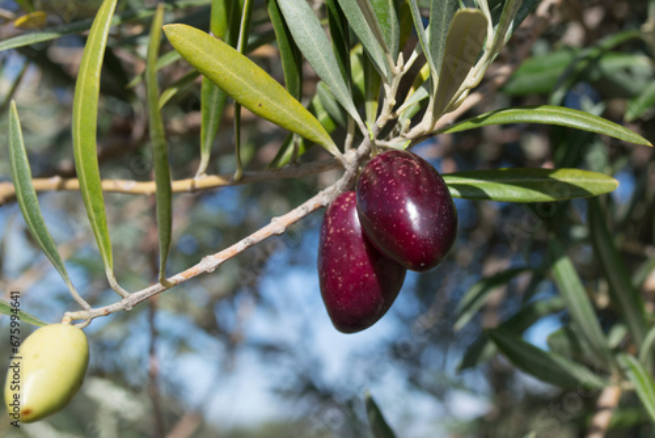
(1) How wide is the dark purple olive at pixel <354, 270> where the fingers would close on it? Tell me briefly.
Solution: Best guess: 16 millimetres.
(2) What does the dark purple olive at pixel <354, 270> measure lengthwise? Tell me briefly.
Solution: Estimated 26 millimetres.
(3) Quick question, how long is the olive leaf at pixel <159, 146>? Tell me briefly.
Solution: Maybe 47 millimetres.
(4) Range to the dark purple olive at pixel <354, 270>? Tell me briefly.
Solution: Roughly 187 millimetres from the viewpoint.
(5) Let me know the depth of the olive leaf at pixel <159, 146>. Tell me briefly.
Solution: The depth is 160 millimetres.
